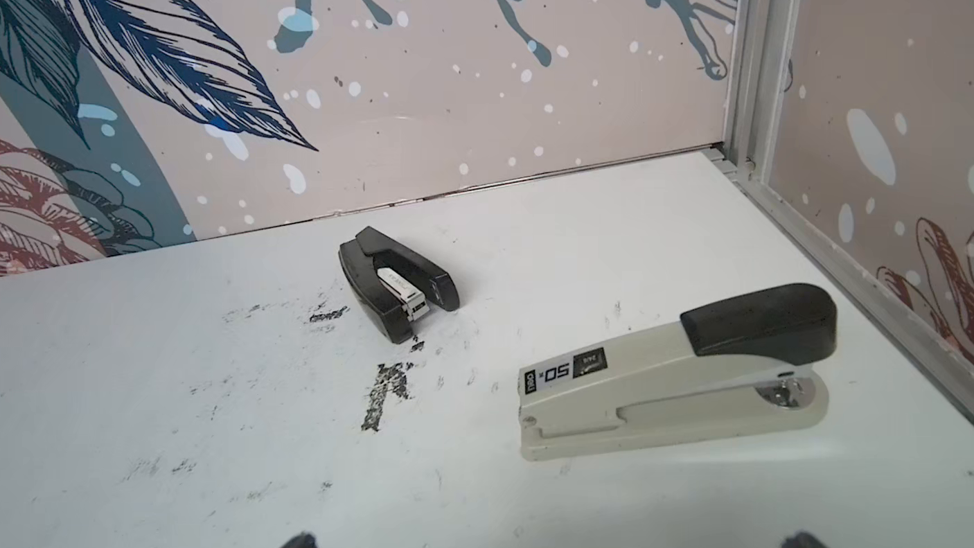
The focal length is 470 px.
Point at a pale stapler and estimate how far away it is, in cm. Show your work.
Pixel: (709, 376)
Endpoints: (519, 394), (833, 350)
Size in the image = √((833 - 519)² + (394 - 350)²) = 317 px
Real size ≈ 14.0 cm
Distance from the camera = focal length × real size / size in the image = 470 × 14.0 / 317 = 20.8 cm
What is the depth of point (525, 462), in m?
0.23
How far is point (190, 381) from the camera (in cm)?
29.2
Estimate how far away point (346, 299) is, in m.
0.34
